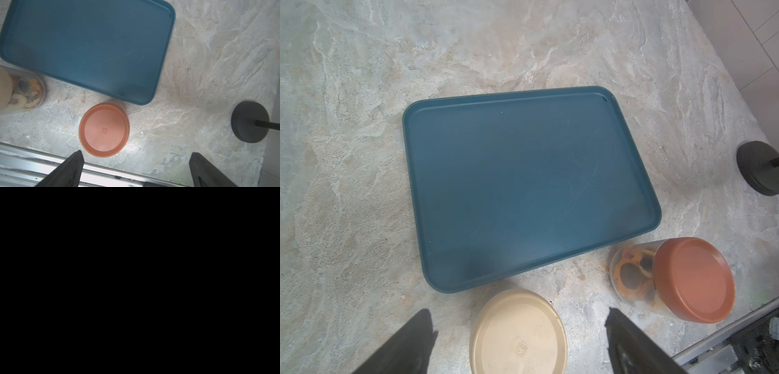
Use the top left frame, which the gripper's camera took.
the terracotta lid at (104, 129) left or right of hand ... left
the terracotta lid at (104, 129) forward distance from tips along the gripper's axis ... 3.1 inches
